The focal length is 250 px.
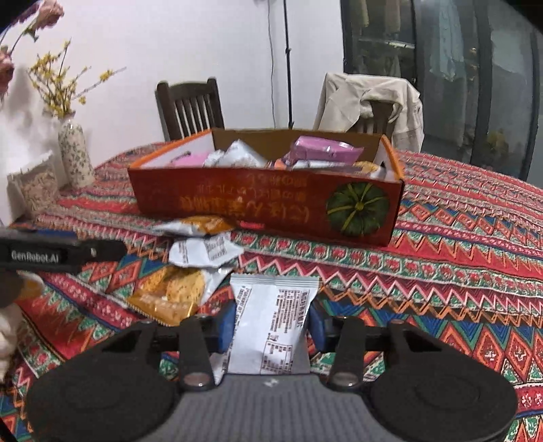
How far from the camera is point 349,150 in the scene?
23.4 cm

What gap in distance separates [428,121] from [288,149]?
2.045m

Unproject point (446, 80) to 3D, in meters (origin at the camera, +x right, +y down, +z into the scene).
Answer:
(1.516, -1.439, 1.432)

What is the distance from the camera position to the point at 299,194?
22.5 centimetres

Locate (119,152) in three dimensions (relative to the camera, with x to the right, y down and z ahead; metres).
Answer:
(-0.495, -0.303, 0.668)

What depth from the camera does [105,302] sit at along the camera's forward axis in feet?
0.603

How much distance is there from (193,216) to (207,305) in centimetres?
13.5

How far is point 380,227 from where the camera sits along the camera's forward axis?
0.217m

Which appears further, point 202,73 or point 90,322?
point 202,73

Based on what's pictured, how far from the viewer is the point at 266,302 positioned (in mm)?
135

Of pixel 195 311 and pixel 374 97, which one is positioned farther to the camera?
pixel 374 97

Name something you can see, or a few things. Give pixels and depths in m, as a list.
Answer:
- white snack packet [273, 320]: 0.127 m
- orange box [265, 207]: 0.246 m
- table [458, 238]: 0.232 m
- orange cracker packet [170, 296]: 0.176 m

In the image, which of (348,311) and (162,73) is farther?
(162,73)

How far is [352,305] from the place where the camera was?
0.175 m

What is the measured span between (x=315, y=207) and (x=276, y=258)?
0.059m

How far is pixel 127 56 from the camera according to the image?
0.555m

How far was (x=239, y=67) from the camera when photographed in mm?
1180

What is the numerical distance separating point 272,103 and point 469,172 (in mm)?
1487
